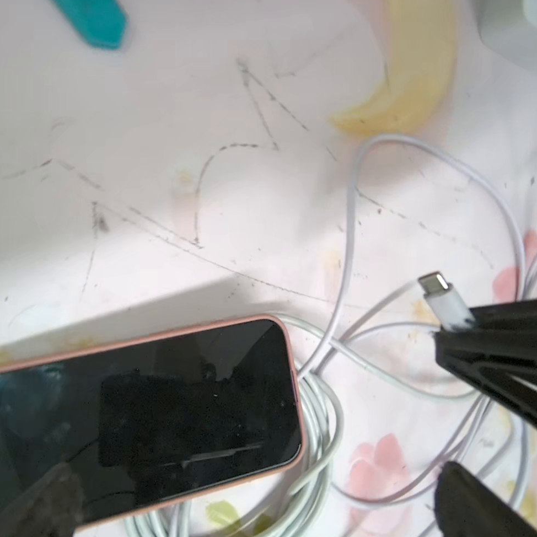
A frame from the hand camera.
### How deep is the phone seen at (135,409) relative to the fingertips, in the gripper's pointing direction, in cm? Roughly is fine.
7 cm

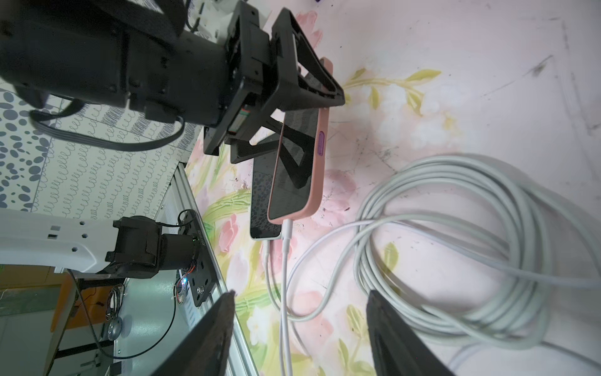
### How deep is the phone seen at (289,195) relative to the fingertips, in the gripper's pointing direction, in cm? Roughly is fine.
9 cm

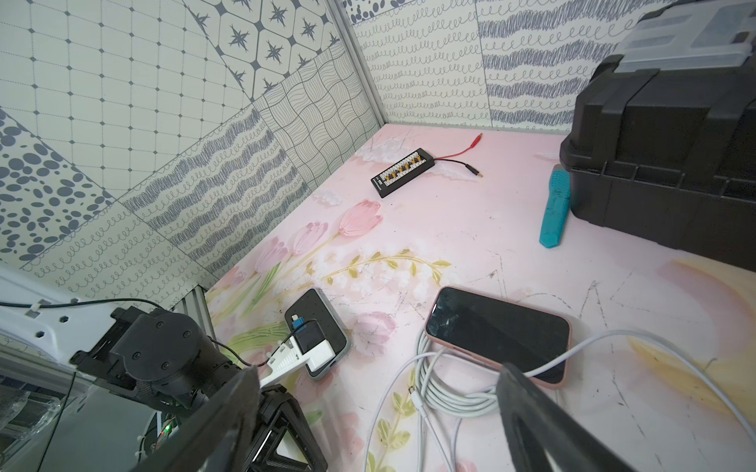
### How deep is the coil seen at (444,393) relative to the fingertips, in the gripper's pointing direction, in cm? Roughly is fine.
13 cm

